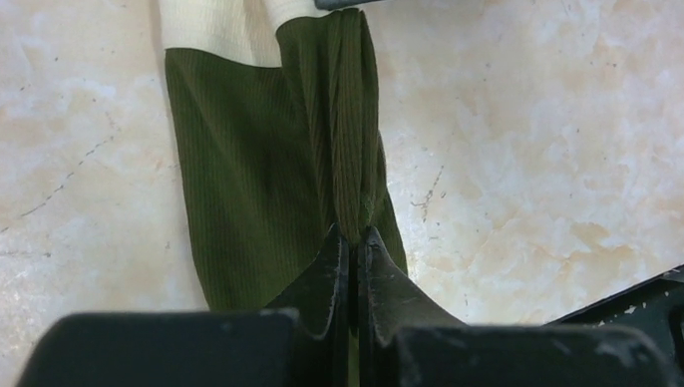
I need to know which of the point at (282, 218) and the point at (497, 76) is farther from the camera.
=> the point at (497, 76)
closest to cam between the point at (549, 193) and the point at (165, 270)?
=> the point at (165, 270)
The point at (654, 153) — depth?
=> about 10.7 inches
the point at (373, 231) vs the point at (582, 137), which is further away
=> the point at (582, 137)
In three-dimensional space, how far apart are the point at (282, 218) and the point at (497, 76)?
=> about 5.8 inches
